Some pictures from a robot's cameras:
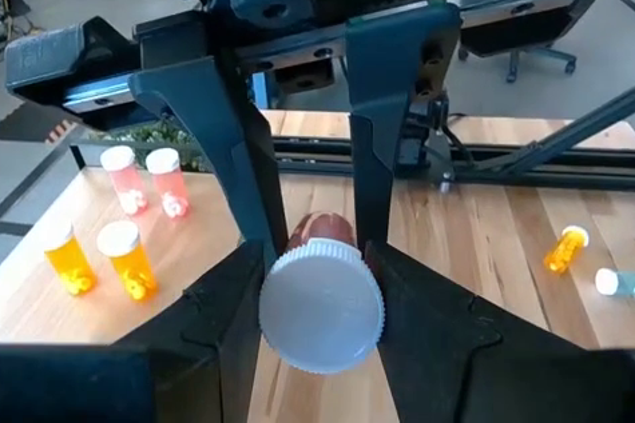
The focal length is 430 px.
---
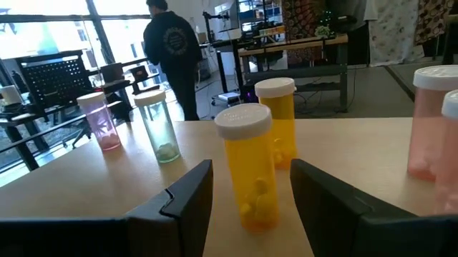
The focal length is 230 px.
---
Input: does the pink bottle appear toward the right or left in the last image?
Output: left
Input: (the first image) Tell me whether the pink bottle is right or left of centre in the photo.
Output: left
